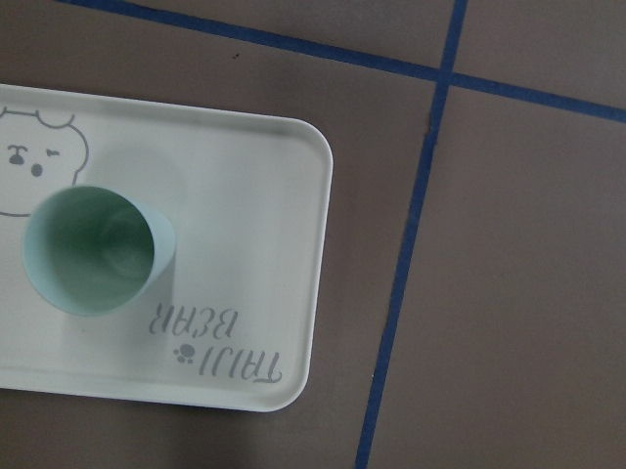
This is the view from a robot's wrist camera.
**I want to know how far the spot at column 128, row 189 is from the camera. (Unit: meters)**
0.342 m

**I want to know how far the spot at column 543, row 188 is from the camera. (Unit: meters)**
0.359 m

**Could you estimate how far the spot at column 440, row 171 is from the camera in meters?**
0.354 m

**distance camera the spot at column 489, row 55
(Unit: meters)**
0.352 m

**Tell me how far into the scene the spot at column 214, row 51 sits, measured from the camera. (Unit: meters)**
0.341 m

